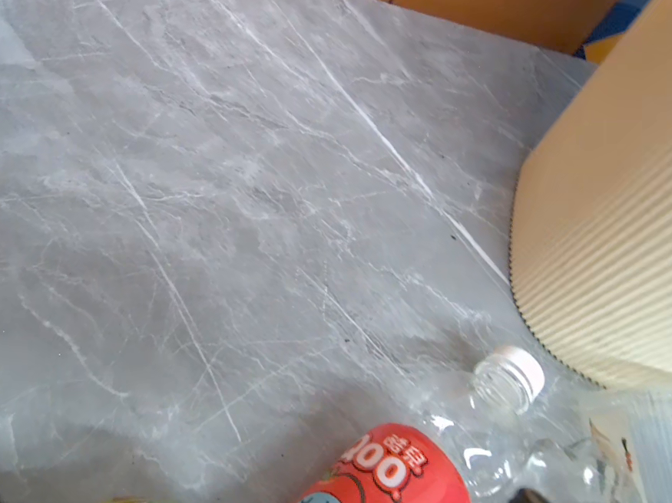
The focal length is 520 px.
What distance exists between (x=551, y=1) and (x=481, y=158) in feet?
0.651

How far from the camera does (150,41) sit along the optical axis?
0.394 m

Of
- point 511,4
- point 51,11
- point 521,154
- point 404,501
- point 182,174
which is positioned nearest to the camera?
point 404,501

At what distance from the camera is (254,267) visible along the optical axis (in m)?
0.331

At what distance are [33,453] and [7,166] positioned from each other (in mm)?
171

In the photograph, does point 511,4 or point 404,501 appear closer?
point 404,501

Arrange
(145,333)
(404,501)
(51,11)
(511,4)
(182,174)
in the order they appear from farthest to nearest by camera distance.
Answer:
(511,4) > (51,11) > (182,174) > (145,333) > (404,501)

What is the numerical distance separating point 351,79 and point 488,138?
0.415ft

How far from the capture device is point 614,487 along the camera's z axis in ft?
1.063

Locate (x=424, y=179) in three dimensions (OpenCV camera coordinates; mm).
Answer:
(64, -53, 416)

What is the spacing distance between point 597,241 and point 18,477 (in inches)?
13.17

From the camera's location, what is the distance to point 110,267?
29.8 centimetres

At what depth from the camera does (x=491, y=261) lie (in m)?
0.399

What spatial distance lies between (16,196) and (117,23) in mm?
173

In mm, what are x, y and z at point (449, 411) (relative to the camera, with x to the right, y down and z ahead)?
(65, 90, 331)

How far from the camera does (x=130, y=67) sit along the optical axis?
0.375m

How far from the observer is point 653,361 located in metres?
0.337

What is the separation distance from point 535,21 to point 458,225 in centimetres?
26.9

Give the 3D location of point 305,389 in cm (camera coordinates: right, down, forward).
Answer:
(-2.1, 7.5, 30.6)

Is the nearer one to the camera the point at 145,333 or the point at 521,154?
the point at 145,333

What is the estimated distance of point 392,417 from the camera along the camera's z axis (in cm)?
31.7

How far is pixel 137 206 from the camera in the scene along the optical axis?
12.72 inches

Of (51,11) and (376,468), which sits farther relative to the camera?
(51,11)
